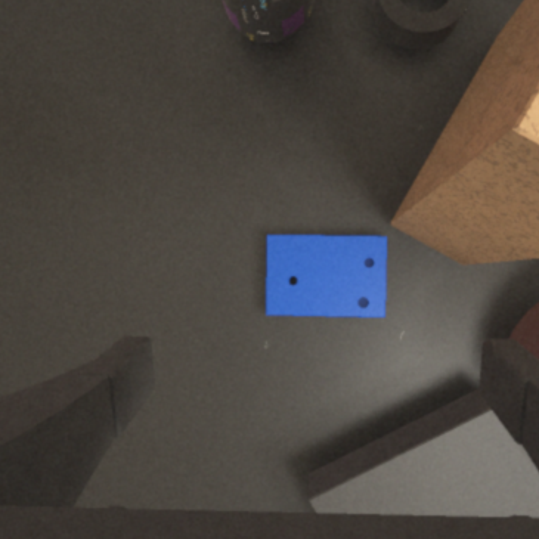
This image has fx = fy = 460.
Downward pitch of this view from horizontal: 84°
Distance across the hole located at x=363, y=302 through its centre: 0.7 centimetres
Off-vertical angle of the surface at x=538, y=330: 0°
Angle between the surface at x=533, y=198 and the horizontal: 90°
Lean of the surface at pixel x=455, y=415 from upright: 0°
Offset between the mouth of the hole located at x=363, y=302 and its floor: 0.6 centimetres
